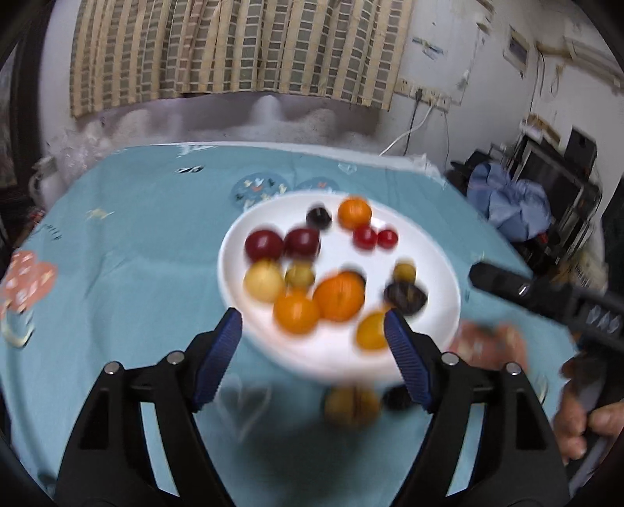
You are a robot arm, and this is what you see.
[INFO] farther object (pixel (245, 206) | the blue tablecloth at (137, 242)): Pixel (245, 206)
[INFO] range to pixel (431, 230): 35.1 centimeters
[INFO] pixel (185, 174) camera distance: 36.2 centimeters
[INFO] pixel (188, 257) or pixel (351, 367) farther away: Pixel (188, 257)
